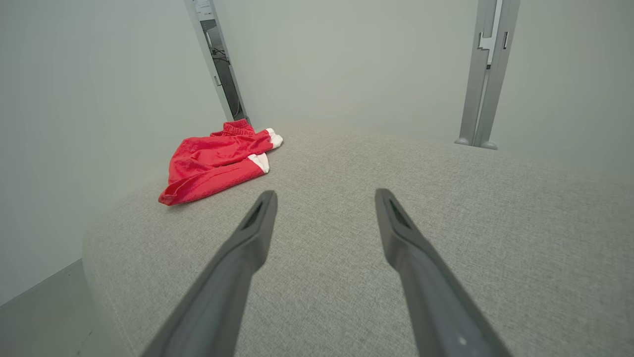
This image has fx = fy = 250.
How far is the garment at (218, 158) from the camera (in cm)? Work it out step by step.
Actual size: about 21.6 cm
Endpoints: (168, 178), (278, 135)
Apparent size = sqrt((278 - 168)^2 + (178 - 135)^2) = 118 px
Depth = focal length * actual size / apparent size = 250 * 21.6 / 118 = 45.8 cm
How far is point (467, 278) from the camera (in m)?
0.196
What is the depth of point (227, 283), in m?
0.065
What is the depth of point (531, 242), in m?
0.214
